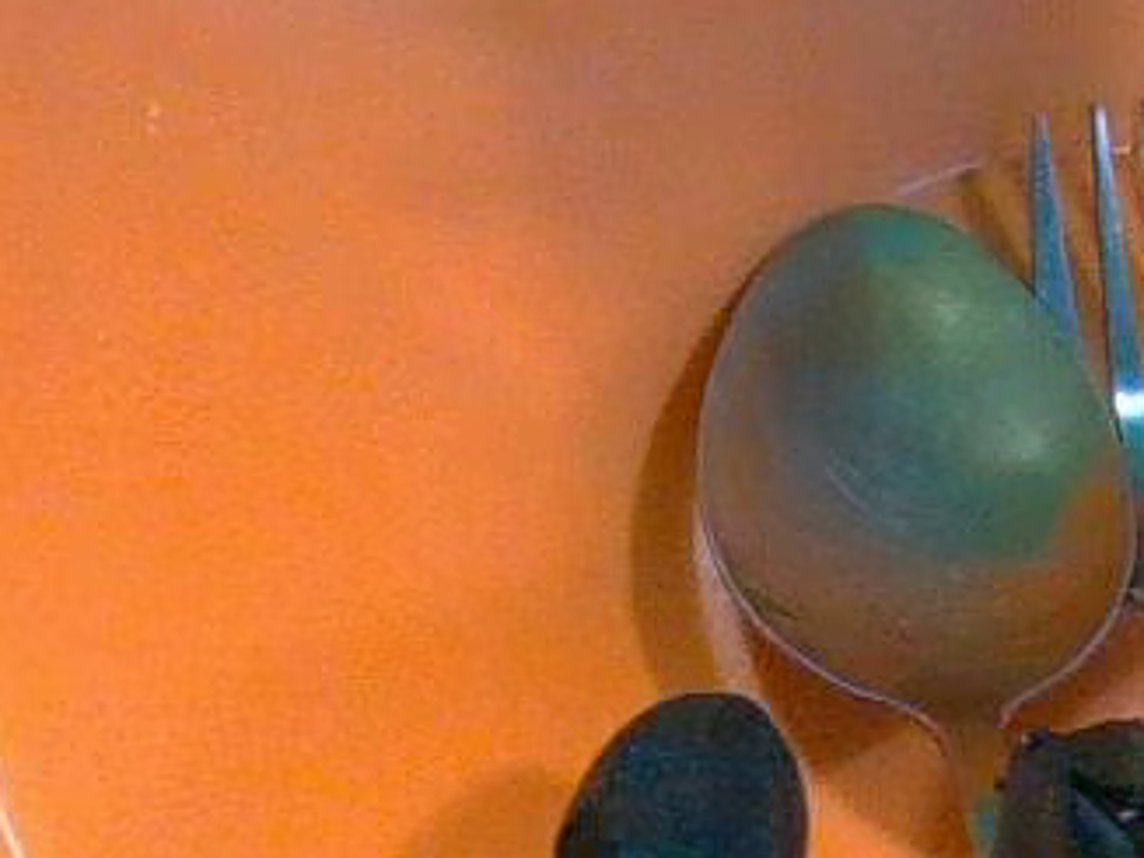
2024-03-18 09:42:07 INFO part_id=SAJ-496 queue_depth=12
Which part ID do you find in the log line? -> SAJ-496
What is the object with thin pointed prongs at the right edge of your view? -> A fork
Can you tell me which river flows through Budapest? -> The Danube flows through Budapest.
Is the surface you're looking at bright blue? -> No, the surface is orange.
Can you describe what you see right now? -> A shiny metal spoon lies beside a partly visible fork on an orange surface, with dark rounded gripper fingertips at the bottom edge.
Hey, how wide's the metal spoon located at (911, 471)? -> 1.8 inches.
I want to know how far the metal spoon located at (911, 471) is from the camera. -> 4.9 inches.
